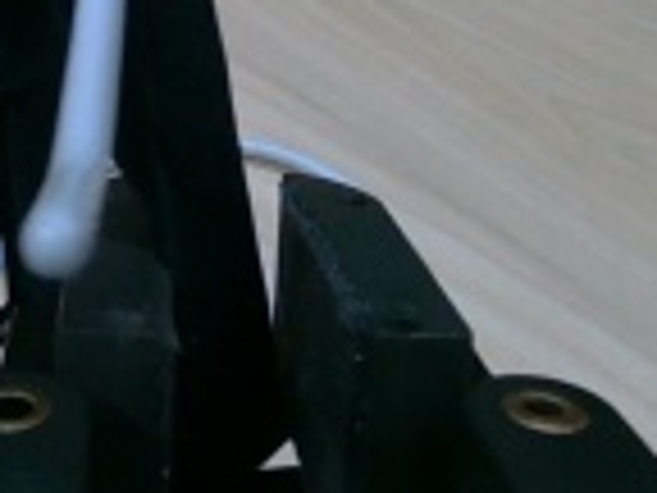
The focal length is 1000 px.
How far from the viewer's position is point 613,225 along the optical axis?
326 millimetres

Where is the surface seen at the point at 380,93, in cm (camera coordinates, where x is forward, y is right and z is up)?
(34.3, 1.6, 5.2)

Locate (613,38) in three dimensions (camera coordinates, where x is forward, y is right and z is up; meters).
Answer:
(0.368, 0.097, 0.073)

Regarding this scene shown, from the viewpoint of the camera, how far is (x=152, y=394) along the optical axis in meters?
0.077

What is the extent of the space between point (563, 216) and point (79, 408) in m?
0.270

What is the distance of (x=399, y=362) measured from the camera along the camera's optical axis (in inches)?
3.14

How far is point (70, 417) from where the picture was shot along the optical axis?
0.070 metres

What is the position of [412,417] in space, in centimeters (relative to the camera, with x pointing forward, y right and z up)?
(8.1, 0.6, -1.3)

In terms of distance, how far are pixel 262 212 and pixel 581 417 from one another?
241 mm

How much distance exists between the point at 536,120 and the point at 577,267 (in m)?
0.055

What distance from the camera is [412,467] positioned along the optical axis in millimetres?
83

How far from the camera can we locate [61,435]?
6.8 centimetres

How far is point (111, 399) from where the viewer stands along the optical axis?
7.6 centimetres

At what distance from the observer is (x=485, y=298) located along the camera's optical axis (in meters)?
0.307

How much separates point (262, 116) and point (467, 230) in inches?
2.96

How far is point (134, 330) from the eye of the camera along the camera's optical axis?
77 mm
